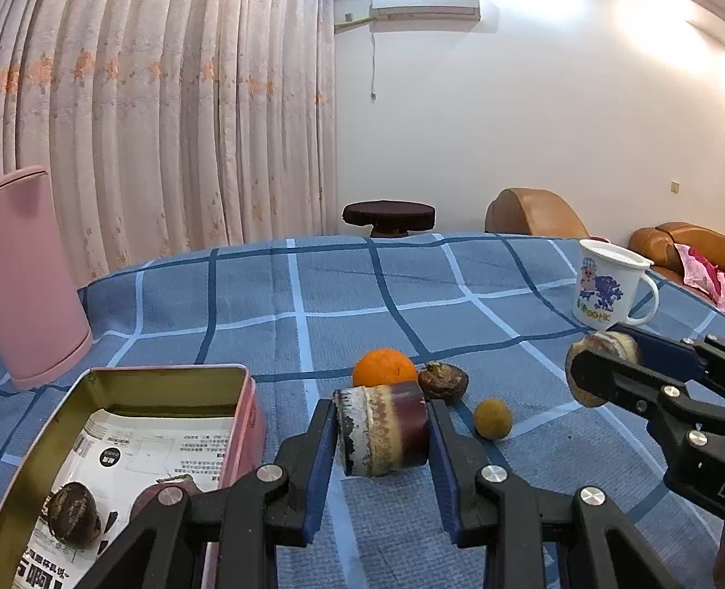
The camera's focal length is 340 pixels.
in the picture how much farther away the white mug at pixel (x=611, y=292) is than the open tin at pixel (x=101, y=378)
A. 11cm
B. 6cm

A. 11cm

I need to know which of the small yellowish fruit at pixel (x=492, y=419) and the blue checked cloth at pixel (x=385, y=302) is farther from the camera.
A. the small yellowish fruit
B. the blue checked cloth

B. the blue checked cloth

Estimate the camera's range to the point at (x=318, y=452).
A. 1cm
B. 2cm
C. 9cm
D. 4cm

C. 9cm

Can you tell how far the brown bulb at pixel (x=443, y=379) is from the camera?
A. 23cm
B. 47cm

A. 23cm

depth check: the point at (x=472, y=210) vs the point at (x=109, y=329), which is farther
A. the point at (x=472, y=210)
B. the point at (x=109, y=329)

A. the point at (x=472, y=210)

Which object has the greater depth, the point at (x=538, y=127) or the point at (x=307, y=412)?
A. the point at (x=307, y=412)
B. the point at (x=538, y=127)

B. the point at (x=538, y=127)

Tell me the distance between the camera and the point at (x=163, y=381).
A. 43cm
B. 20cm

B. 20cm

